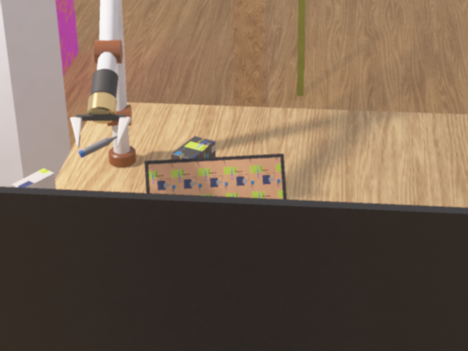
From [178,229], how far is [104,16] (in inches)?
35.79

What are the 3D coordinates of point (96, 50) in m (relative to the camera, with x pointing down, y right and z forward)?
(-0.289, -0.318, 2.391)

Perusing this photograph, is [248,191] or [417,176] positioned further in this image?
[417,176]

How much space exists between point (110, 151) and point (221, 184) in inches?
18.22

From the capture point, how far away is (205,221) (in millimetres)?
1681

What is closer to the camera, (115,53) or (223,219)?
(223,219)

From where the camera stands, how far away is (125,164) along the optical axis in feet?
8.974

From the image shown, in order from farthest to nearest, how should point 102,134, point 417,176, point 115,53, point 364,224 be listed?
point 102,134 > point 417,176 > point 115,53 > point 364,224

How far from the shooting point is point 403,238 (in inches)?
65.10

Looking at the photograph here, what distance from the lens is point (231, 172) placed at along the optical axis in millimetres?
2408

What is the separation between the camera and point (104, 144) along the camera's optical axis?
2.272 meters

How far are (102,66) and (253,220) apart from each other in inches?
32.96

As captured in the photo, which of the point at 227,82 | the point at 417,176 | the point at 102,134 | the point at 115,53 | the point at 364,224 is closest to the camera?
the point at 364,224

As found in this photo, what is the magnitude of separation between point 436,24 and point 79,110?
220.8 cm

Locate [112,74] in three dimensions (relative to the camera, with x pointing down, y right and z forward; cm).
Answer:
(-22.8, -27.6, 235.3)

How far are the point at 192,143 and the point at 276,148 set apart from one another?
0.256 m

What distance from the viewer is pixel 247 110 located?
303.7 cm

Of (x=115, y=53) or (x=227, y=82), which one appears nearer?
(x=115, y=53)

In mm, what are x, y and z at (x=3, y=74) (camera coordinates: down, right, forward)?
(-335, -763, 3428)

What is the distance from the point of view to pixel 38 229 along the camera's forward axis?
172.6 cm

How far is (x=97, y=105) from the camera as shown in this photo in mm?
2297

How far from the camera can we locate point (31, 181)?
91.51 inches

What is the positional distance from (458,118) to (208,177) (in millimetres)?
918
